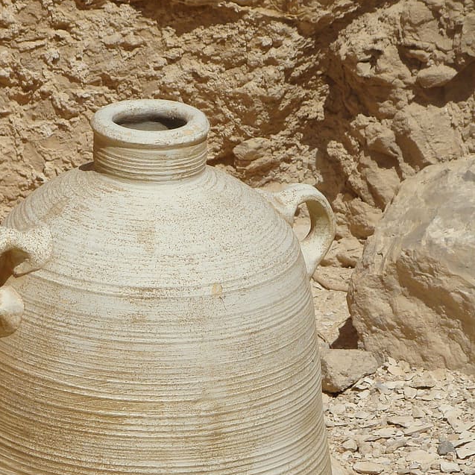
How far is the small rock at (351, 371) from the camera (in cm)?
533.6
